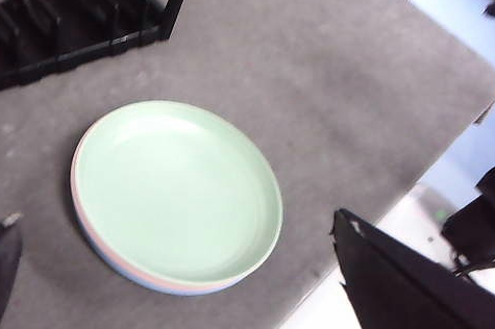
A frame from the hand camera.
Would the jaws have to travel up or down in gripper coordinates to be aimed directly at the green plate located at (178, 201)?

down

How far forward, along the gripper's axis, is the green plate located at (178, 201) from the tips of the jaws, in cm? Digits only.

30.6

